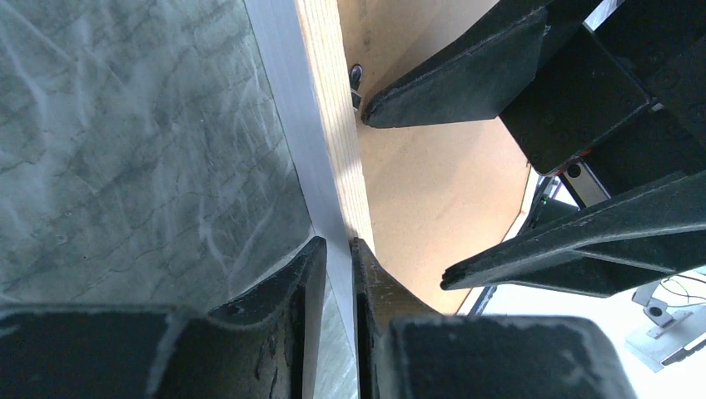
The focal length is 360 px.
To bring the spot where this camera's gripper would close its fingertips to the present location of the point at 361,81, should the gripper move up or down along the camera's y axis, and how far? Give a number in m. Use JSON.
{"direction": "up", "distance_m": 0.061}

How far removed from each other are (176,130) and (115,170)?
0.059 ft

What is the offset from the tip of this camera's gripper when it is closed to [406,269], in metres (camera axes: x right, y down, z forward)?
(0.043, 0.028, 0.091)

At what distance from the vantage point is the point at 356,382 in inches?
10.35

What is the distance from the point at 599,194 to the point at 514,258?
0.08 m

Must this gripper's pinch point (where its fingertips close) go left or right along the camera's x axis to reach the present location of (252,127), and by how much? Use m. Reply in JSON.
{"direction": "left", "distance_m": 0.025}

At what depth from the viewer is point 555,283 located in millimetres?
125

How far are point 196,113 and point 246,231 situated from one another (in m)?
0.05

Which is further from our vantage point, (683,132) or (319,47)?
(683,132)

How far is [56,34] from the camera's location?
0.07 metres

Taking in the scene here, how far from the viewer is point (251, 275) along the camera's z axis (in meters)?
0.14

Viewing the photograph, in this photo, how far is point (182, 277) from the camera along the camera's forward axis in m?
0.11

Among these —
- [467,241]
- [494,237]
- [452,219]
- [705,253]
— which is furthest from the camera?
[494,237]

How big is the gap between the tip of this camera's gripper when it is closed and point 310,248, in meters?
0.03

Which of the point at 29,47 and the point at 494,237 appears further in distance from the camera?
the point at 494,237

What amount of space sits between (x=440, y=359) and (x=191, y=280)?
10.4 centimetres

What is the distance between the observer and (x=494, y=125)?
0.27 metres

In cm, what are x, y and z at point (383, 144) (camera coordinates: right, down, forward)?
(1.4, -2.6, 16.0)

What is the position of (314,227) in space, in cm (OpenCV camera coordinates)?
(-1.6, 1.1, 15.4)

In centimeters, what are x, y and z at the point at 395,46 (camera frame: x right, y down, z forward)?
(1.7, -5.9, 13.7)

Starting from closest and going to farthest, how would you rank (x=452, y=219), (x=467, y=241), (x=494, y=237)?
(x=452, y=219), (x=467, y=241), (x=494, y=237)

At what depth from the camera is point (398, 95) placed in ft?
0.42

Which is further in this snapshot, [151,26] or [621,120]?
[621,120]

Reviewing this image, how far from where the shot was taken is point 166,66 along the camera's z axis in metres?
0.09

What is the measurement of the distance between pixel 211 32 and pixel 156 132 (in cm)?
3.0

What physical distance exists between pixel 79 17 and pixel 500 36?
118mm

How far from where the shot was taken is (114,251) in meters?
0.09
